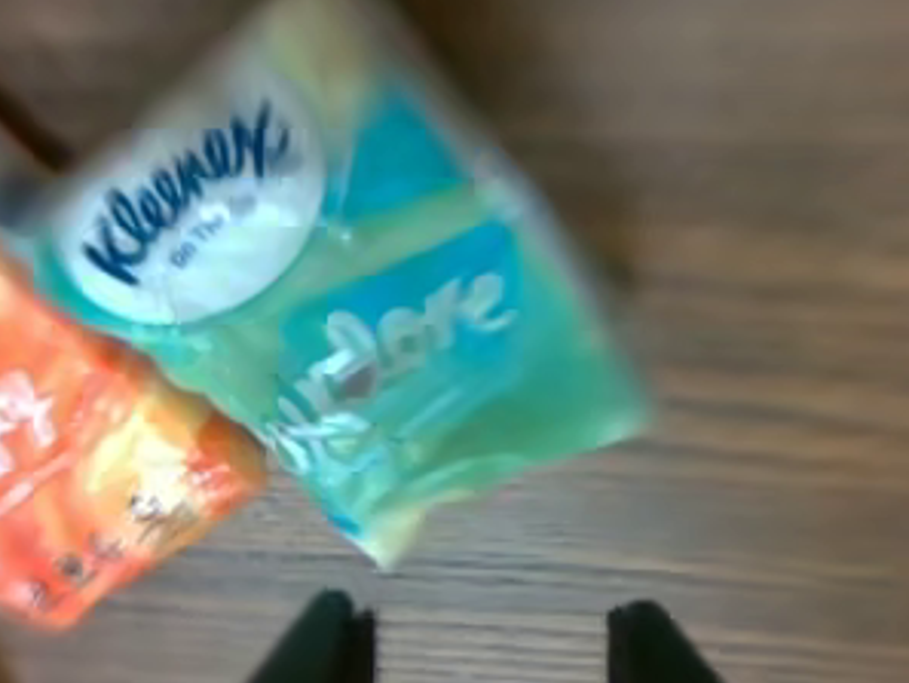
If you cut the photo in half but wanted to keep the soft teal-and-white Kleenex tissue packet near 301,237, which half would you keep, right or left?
Left.
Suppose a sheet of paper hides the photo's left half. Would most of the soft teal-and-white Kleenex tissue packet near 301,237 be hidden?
Yes.
